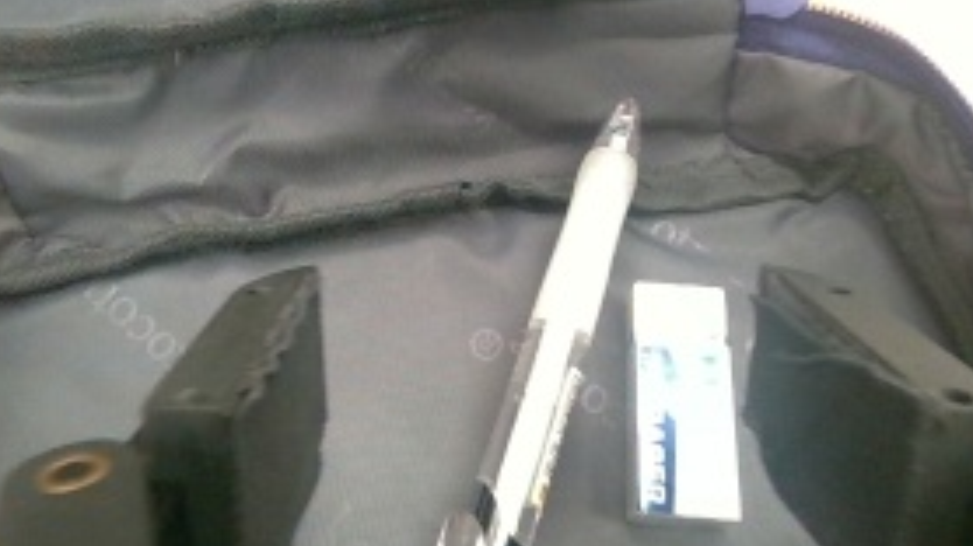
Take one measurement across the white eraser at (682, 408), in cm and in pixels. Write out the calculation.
Actual size ≈ 4.2 cm
Opposite edges: (678, 283), (687, 518)
Size in the image = sqrt((687 - 678)^2 + (518 - 283)^2) = 235 px
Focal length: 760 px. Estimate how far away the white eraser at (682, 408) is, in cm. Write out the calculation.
Distance = focal length * actual size / size in the image = 760 * 4.2 / 235 = 13.6 cm
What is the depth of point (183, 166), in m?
0.155
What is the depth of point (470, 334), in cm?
14.9
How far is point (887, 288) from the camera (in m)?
0.152
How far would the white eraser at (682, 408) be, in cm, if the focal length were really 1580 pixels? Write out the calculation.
Distance = focal length * actual size / size in the image = 1580 * 4.2 / 235 = 28.2 cm
